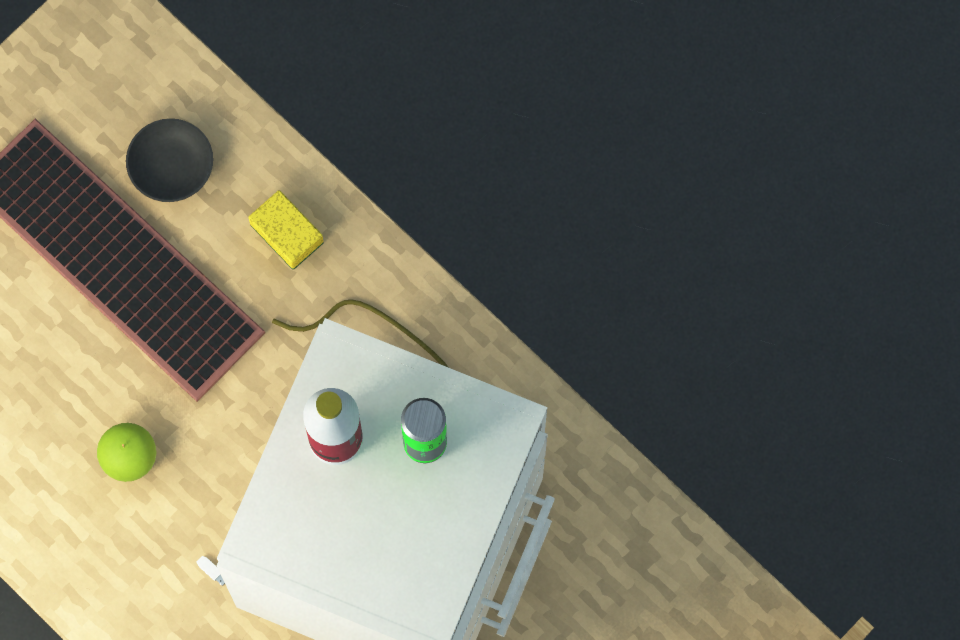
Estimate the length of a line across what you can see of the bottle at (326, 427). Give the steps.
Actual size ~ 6.3 cm
Edges: (306, 431), (359, 421)
Apparent size = sqrt((359 - 306)**2 + (431 - 421)**2) = 54 px
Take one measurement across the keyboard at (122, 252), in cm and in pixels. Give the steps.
Actual size ~ 13.0 cm
Edges: (83, 295), (149, 224)
Apparent size = sqrt((149 - 83)**2 + (295 - 224)**2) = 97 px
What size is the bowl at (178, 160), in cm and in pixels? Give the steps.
Actual size ~ 11.6 cm
Edges: (126, 160), (212, 160)
Apparent size = 212 - 126 = 86 px
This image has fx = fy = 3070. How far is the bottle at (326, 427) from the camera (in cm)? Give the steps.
Depth = focal length * actual size / apparent size = 3070 * 6.3 / 54 = 358.2 cm
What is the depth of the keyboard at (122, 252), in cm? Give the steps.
Depth = focal length * actual size / apparent size = 3070 * 13.0 / 97 = 411.4 cm
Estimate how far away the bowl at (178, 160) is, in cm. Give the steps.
Depth = focal length * actual size / apparent size = 3070 * 11.6 / 86 = 414.1 cm
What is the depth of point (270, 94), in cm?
511.1
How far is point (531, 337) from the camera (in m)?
5.01
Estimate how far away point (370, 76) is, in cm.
511.9
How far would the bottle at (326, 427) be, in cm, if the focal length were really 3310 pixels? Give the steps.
Depth = focal length * actual size / apparent size = 3310 * 6.3 / 54 = 386.2 cm
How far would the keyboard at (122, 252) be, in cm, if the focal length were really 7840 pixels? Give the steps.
Depth = focal length * actual size / apparent size = 7840 * 13.0 / 97 = 1050.7 cm
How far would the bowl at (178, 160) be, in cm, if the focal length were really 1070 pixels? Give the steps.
Depth = focal length * actual size / apparent size = 1070 * 11.6 / 86 = 144.3 cm
